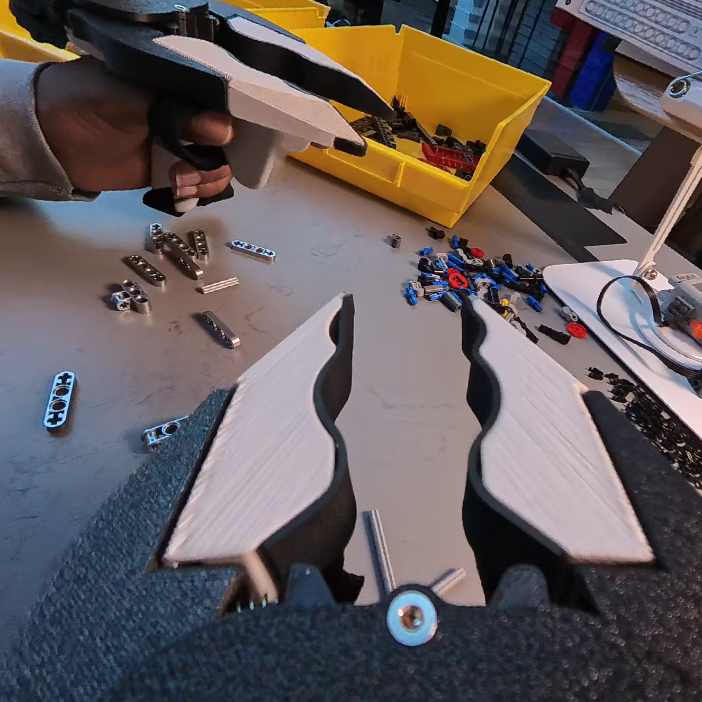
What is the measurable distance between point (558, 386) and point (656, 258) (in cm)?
47.8

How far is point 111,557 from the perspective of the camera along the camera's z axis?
0.225ft

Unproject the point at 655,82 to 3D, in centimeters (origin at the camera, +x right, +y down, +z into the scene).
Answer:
(21.4, -18.6, 26.4)

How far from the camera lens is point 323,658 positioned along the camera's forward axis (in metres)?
0.05

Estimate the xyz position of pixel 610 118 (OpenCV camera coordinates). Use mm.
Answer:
(2795, -2471, 4112)

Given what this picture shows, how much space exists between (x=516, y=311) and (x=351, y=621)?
29.5 centimetres

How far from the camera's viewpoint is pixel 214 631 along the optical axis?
5.4 cm

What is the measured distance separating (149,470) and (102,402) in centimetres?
15.7

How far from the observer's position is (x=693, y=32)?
0.23m

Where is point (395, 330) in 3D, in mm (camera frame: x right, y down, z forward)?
(34, -14, 285)

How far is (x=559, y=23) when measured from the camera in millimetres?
4081

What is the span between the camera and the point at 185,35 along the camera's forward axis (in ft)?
0.77

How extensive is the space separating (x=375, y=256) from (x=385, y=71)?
35.5 centimetres

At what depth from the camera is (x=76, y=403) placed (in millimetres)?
217

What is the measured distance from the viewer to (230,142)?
23.5 cm

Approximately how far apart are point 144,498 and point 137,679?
0.03 meters

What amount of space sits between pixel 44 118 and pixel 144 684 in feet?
0.95

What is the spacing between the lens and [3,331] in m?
0.24
